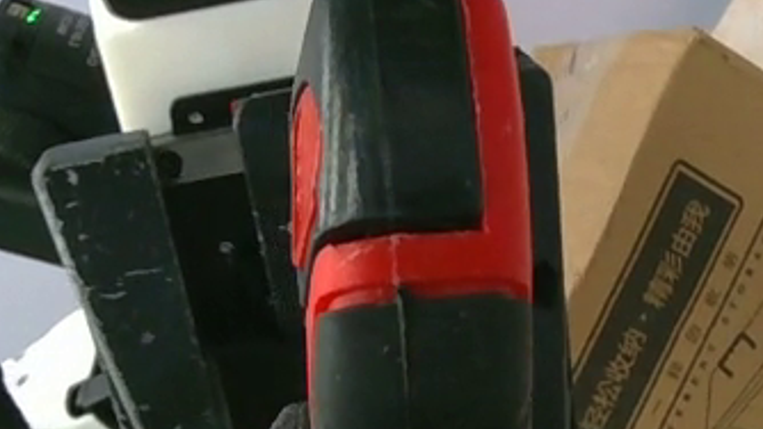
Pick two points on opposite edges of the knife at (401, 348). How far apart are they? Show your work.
Actual size ≈ 2.0 cm
Edge pixels: (306, 352), (532, 343)
Size in pixels = sqrt((532 - 306)^2 + (352 - 343)^2) = 226 px
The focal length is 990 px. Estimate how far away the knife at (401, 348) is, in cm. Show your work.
Depth = focal length * actual size / size in pixels = 990 * 2.0 / 226 = 8.8 cm
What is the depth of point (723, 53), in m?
0.451
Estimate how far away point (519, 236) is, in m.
0.087
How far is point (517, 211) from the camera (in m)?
0.088
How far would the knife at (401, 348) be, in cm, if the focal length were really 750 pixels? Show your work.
Depth = focal length * actual size / size in pixels = 750 * 2.0 / 226 = 6.6 cm
